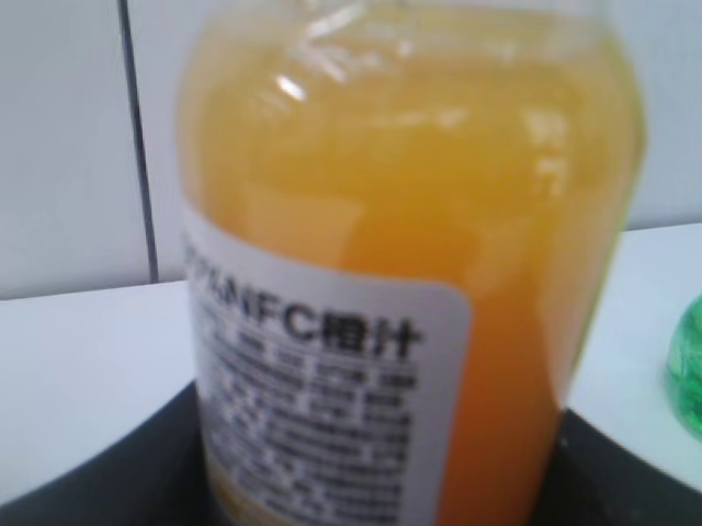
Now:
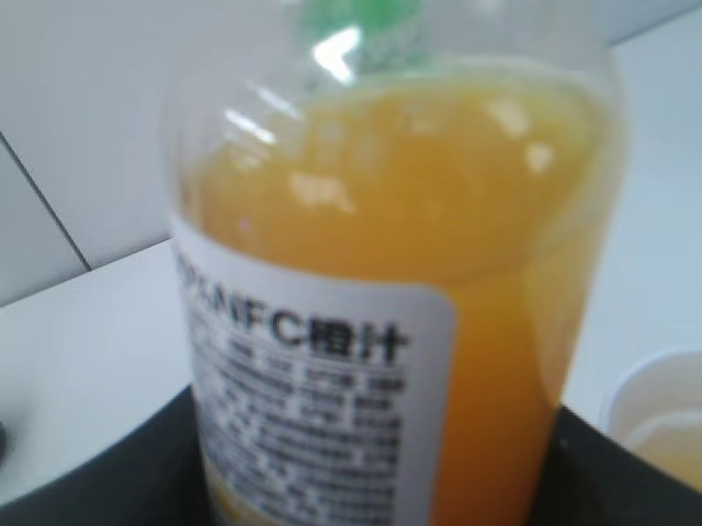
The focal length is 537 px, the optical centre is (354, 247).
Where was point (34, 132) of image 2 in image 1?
[182, 41]
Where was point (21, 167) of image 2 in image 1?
[132, 90]
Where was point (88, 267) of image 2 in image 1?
[155, 280]
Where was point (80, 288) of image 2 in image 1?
[140, 313]
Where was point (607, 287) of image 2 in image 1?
out of view
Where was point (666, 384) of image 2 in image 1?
out of view
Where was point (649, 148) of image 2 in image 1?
out of view
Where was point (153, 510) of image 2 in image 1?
on the gripper
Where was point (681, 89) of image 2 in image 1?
out of view
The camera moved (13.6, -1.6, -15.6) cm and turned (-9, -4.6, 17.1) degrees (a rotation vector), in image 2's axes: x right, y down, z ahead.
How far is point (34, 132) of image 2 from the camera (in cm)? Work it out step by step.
In image 1: (182, 41)
Lens distortion: small
Corrected for the turn = (182, 41) rotated by (9, 4.6, -17.1) degrees = (151, 4)
Shift in y = 4 - 132 = -128 px
Pixels from centre = 4 - 247 = -243 px
Depth = (focal length * move down - pixels from centre * move ahead) / shift = (537 * (-1.6) - (-243) * (-15.6)) / (-128) = (-859.2 - 3790.8) / (-128) = -4650 / (-128) = 36.3 cm
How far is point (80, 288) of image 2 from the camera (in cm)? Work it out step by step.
In image 1: (140, 313)
Lens distortion: small
Corrected for the turn = (140, 313) rotated by (9, 4.6, -17.1) degrees = (206, 280)
Shift in x = 206 - 80 = 126 px
Pixels from centre = 206 - 354 = -148 px
Depth = (focal length * move right - pixels from centre * move ahead) / shift = (537 * 13.6 - (-148) * (-15.6)) / 126 = (7303.2 - 2308.8) / 126 = 4994.4 / 126 = 39.6 cm
